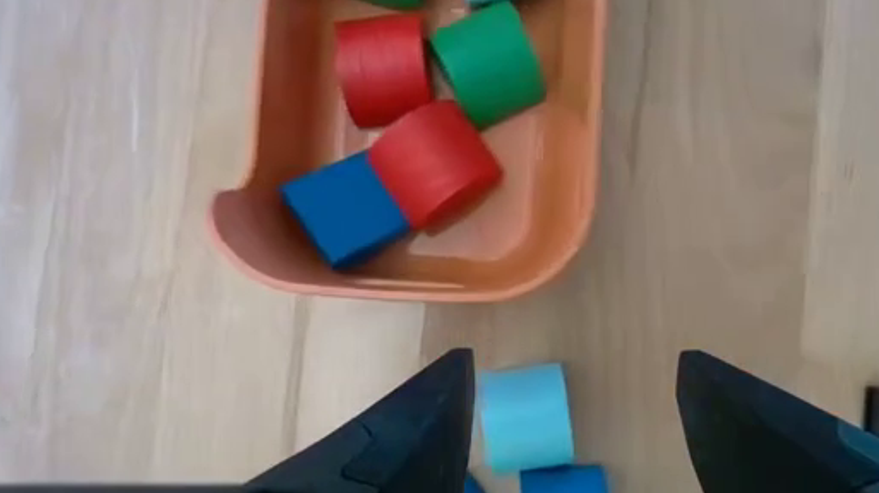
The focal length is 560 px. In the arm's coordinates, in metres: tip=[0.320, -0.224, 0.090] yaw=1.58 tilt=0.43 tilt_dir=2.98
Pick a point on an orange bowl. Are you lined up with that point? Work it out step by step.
Orange bowl: at (487, 257)
Spot straight below the gripper: (532, 357)
Gap right in the picture: about -0.017 m
Gap up in the picture: about 0.036 m
Picture right, in the arm's axes = (cos(yaw), sin(yaw)) = (cos(1.58), sin(1.58)) = (-0.009, 1.000)
Picture up, in the arm's axes = (-sin(yaw), cos(yaw)) = (-1.000, -0.009)
Move = gap right * picture right + gap up * picture up = -0.017 * (-0.009, 1.000) + 0.036 * (-1.000, -0.009) = (-0.036, -0.017) m
Target = tip + move = (0.320, -0.224) + (-0.036, -0.017) = (0.284, -0.241) m
Distance to move = sqrt((-0.036)^2 + (-0.017)^2) = 0.040 m
Lined up (within 0.02 m)? 0.040 >= 0.02, so no
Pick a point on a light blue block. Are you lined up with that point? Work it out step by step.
Light blue block: at (521, 392)
Spot straight below the gripper: (532, 357)
Gap right in the picture: about -0.005 m
Gap up in the picture: about -0.011 m
Picture right, in the arm's axes = (cos(yaw), sin(yaw)) = (cos(1.58), sin(1.58)) = (-0.009, 1.000)
Picture up, in the arm's axes = (-sin(yaw), cos(yaw)) = (-1.000, -0.009)
Move = gap right * picture right + gap up * picture up = -0.005 * (-0.009, 1.000) + (-0.011) * (-1.000, -0.009) = (0.011, -0.005) m
Target = tip + move = (0.320, -0.224) + (0.011, -0.005) = (0.331, -0.229) m
Distance to move = sqrt(0.011^2 + (-0.005)^2) = 0.012 m
Lined up (within 0.02 m)? 0.012 < 0.02, so yes
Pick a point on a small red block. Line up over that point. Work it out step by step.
Small red block: at (434, 161)
Spot straight below the gripper: (532, 357)
Gap right in the picture: about -0.033 m
Gap up in the picture: about 0.063 m
Picture right, in the arm's axes = (cos(yaw), sin(yaw)) = (cos(1.58), sin(1.58)) = (-0.009, 1.000)
Picture up, in the arm's axes = (-sin(yaw), cos(yaw)) = (-1.000, -0.009)
Move = gap right * picture right + gap up * picture up = -0.033 * (-0.009, 1.000) + 0.063 * (-1.000, -0.009) = (-0.063, -0.034) m
Target = tip + move = (0.320, -0.224) + (-0.063, -0.034) = (0.257, -0.258) m
Distance to move = sqrt((-0.063)^2 + (-0.034)^2) = 0.072 m
Lined up to begin with (within 0.02 m)? 0.072 >= 0.02, so no
